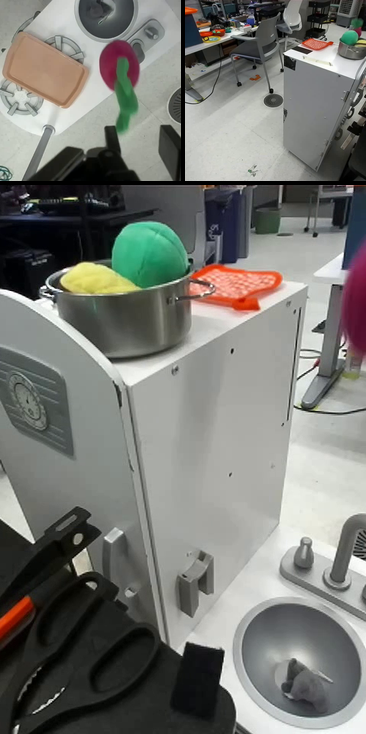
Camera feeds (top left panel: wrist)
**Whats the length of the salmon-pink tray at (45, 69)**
22.7 centimetres

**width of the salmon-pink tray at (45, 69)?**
14.7 centimetres

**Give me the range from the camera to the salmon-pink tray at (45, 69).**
69.8 centimetres

